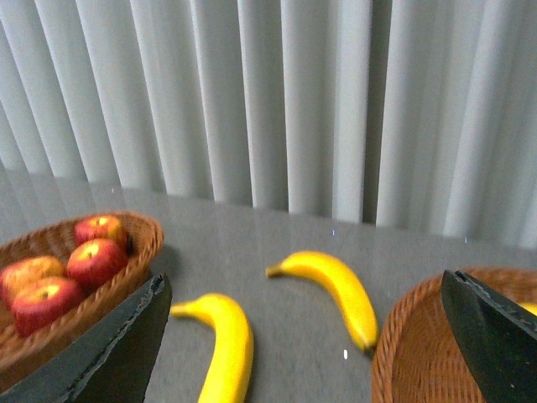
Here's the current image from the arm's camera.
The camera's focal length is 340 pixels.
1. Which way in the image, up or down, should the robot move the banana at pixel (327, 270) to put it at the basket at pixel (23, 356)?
down
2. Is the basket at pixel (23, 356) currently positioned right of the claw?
No.
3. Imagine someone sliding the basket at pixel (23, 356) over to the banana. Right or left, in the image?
right
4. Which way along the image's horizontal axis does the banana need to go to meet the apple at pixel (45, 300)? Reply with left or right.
left
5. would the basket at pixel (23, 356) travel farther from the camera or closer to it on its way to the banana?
farther
